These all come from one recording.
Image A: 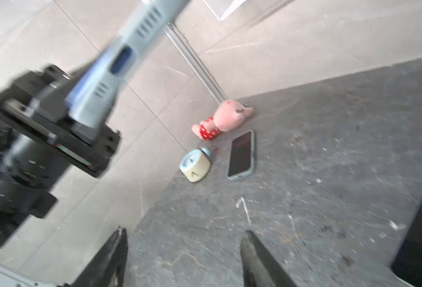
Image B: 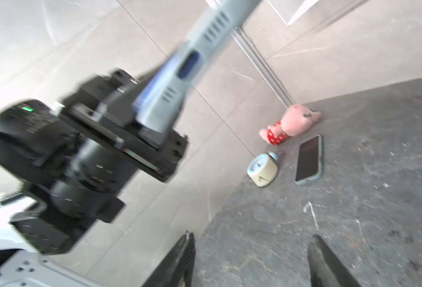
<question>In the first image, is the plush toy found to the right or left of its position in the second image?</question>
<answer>Left</answer>
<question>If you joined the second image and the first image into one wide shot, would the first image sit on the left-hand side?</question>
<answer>No</answer>
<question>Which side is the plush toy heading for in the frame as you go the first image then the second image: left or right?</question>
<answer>Right</answer>
